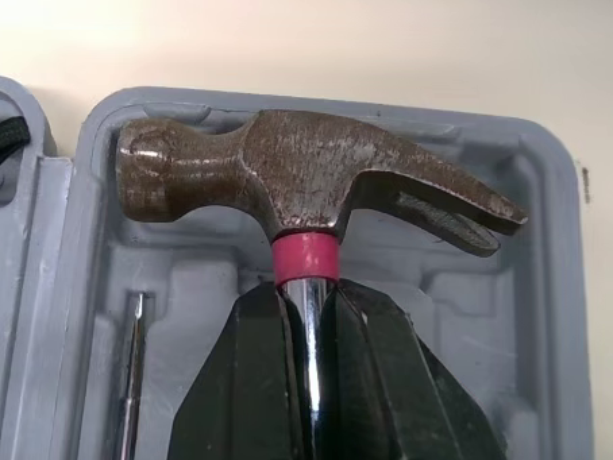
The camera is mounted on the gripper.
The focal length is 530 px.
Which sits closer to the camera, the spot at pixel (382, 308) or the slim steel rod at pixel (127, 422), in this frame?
The spot at pixel (382, 308)
